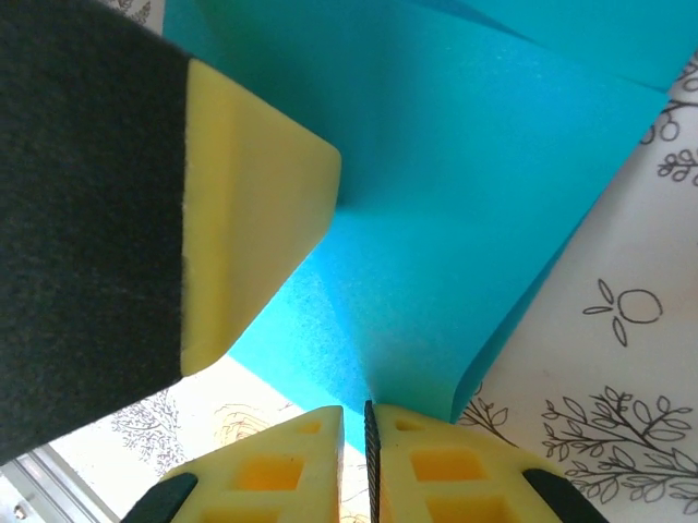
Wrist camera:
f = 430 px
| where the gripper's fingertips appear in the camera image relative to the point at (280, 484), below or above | above |
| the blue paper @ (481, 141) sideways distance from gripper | right 19mm |
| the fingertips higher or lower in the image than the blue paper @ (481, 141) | lower |
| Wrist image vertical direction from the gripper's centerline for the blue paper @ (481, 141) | up |
